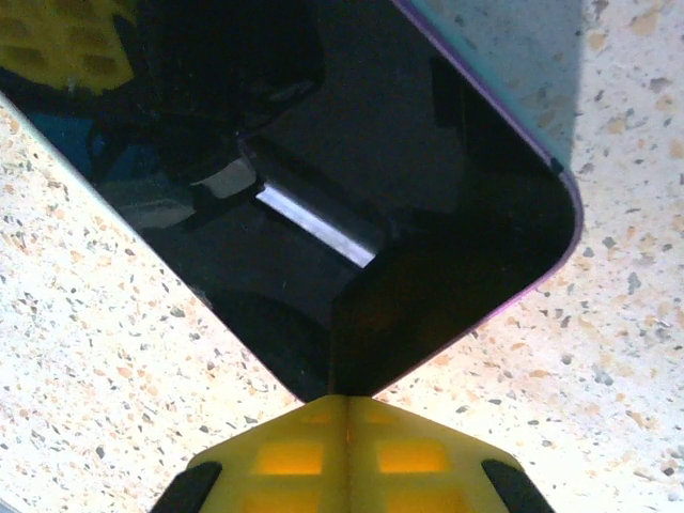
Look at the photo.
### Pick the farther one: point column 150, row 355 or point column 299, row 97. Tell me briefly.
Probably point column 150, row 355.

### what depth is point column 186, row 152 at
Tell me briefly.
Maybe 0.088 m.

### Depth to point column 401, row 192, please. Tell me briefly.
Approximately 0.078 m.

### How far off is point column 539, row 166 from whoever took this picture? Tell me briefly.
That's 0.067 m.

### Of point column 210, row 169 and point column 107, row 311, which is a longer way from the camera? Tell me briefly.
Point column 107, row 311 is the farther one.

